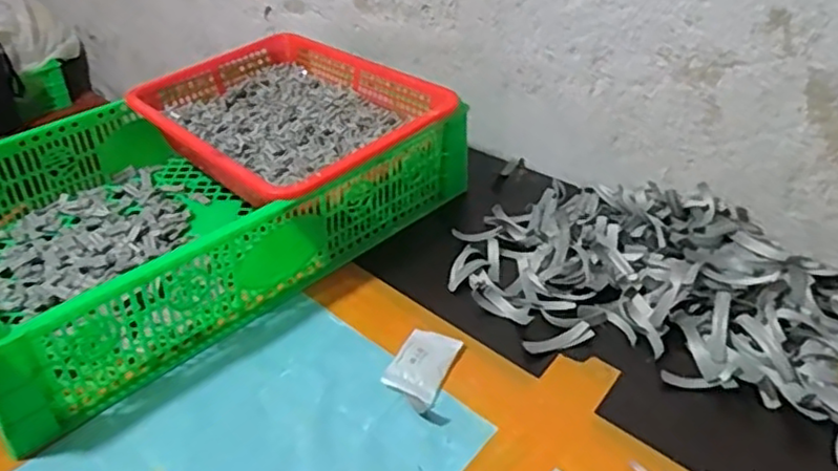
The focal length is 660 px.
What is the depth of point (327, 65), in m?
0.654
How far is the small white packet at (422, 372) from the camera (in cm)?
49.0
